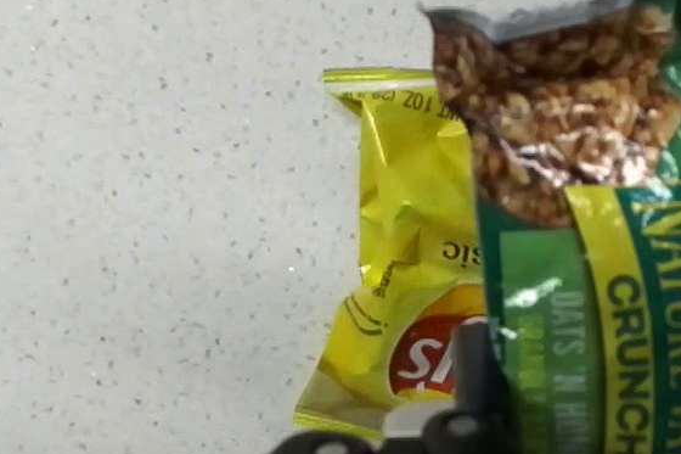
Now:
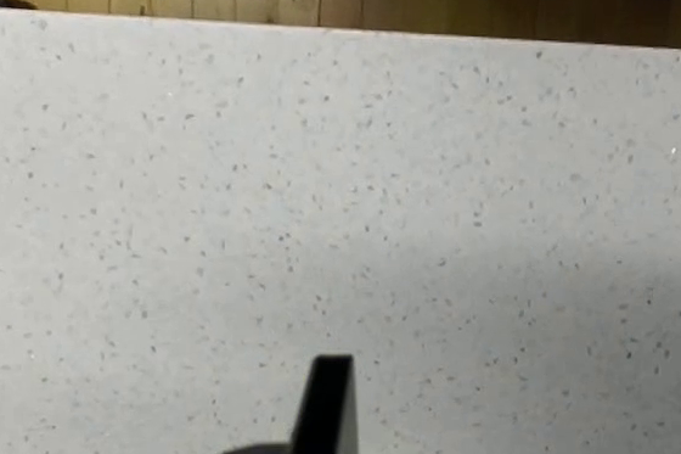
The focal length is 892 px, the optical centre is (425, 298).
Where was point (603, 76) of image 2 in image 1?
out of view
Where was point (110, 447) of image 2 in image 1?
[173, 20]
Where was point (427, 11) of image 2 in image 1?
out of view
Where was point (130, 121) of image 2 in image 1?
out of view
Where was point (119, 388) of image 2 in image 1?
out of view
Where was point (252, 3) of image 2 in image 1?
out of view
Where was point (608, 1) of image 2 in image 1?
out of view
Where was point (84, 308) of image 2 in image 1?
out of view
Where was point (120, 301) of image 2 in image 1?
out of view
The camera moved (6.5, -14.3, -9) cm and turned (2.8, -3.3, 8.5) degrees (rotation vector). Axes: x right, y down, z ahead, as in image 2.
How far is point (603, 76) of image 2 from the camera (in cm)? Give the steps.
Same point in image 1: out of view, so can't triangulate
Estimated depth ≈ 37.2 cm
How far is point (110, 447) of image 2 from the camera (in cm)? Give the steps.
Same point in image 1: (173, 20)
Lens distortion: small
Without the rotation = (173, 20) rotated by (-2.8, 3.3, -8.5) degrees = (196, 106)
Disparity in y = 106 - 447 = -341 px
Pixels from centre = 106 - 298 = -192 px
Depth = (focal length × move down - pixels from centre × move ahead) / disparity = (892 × (-14.3) - (-192) × (-9)) / (-341) = (-12755.6 - 1728) / (-341) = -14483.6 / (-341) = 42.5 cm
